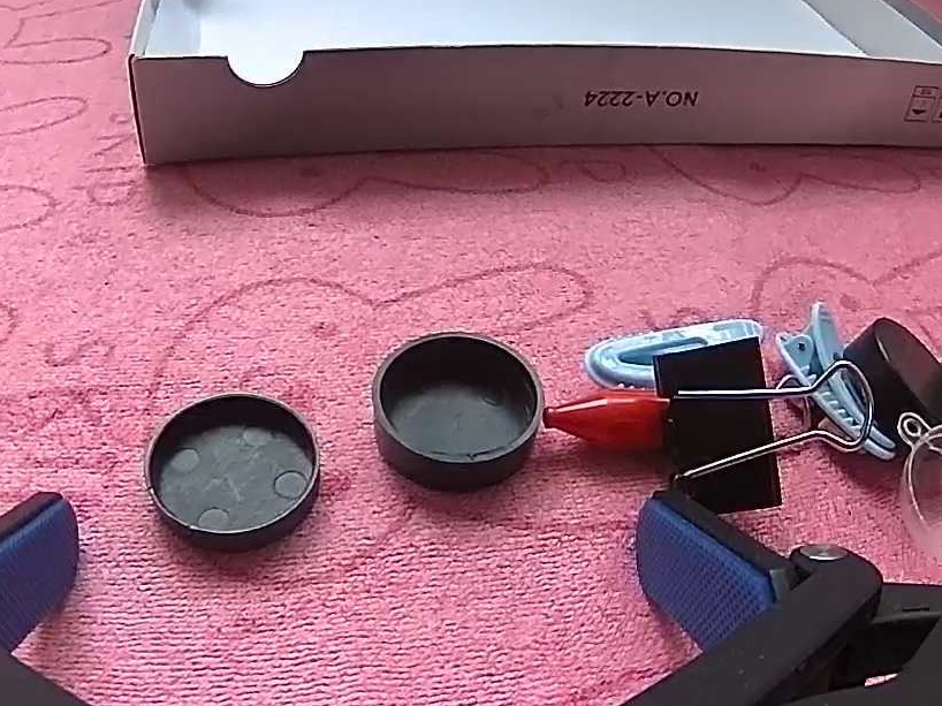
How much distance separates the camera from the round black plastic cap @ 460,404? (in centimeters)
Maybe 17.2 cm.
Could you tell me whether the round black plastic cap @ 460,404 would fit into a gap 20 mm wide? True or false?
false
